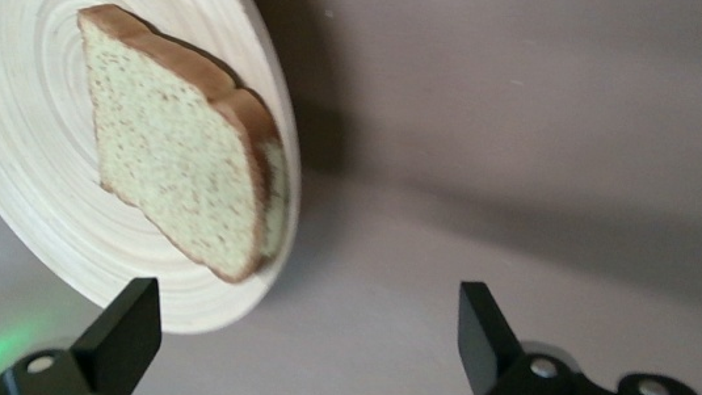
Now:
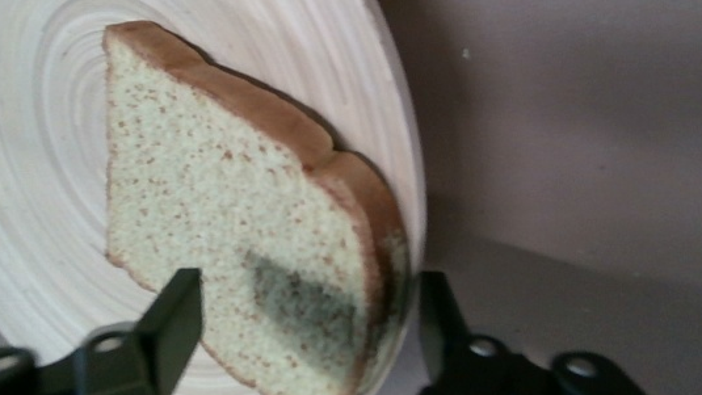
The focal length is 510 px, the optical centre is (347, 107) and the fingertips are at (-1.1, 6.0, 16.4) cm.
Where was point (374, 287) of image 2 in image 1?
[255, 176]
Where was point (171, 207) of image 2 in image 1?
[136, 140]
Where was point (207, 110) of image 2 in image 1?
[149, 67]
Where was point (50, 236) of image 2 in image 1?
[61, 176]
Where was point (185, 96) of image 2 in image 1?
[134, 57]
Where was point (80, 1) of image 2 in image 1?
out of view
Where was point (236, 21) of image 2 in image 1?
[168, 1]
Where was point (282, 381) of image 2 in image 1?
[218, 255]
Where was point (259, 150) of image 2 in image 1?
[181, 91]
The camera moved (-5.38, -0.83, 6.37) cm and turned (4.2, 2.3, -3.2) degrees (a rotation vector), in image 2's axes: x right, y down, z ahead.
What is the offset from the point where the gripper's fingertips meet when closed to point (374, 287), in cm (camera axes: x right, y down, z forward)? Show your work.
Same point in image 1: (255, 176)
Lens distortion: small
Corrected for the turn = (255, 176) rotated by (-4.2, -2.3, 3.2) degrees = (228, 209)
Shift in x = 228 − 374 = -146 px
Pixels from centre = 228 − 347 = -119 px
Depth = (focal length × move right − pixels from centre × move ahead) ÷ shift = (510 × (-5.38) − (-119) × 6.37) ÷ (-146) = (-2743.8 − (-758.03)) ÷ (-146) = -1985.77 ÷ (-146) = 13.6 cm
Right of the camera = (x − centre x) × depth ÷ focal length = (374 − 347) × 13.6 ÷ 510 = 0.7 cm
Down from the camera = (y − centre y) × depth ÷ focal length = (287 − 107) × 13.6 ÷ 510 = 4.8 cm
Offset = (right, down, depth) − fingertips = (0.7, 4.8, 13.6) − (-1.1, 6.0, 16.4) = (1.8, -1.2, -2.8) cm
Would closing now pinch that exact spot? maybe
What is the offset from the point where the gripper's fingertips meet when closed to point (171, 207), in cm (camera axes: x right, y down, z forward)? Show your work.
Same point in image 1: (136, 140)
Lens distortion: small
Corrected for the turn = (136, 140) rotated by (-4.2, -2.3, 3.2) degrees = (107, 166)
Shift in x = 107 − 171 = -64 px
Pixels from centre = 107 − 347 = -240 px
Depth = (focal length × move right − pixels from centre × move ahead) ÷ shift = (510 × (-5.38) − (-240) × 6.37) ÷ (-64) = (-2743.8 − (-1528.8)) ÷ (-64) = -1215 ÷ (-64) = 19.0 cm
Right of the camera = (x − centre x) × depth ÷ focal length = (171 − 347) × 19.0 ÷ 510 = -6.6 cm
Down from the camera = (y − centre y) × depth ÷ focal length = (207 − 107) × 19.0 ÷ 510 = 3.7 cm
Offset = (right, down, depth) − fingertips = (-6.6, 3.7, 19.0) − (-1.1, 6.0, 16.4) = (-5.5, -2.3, 2.6) cm
Would closing now pinch that exact spot? no
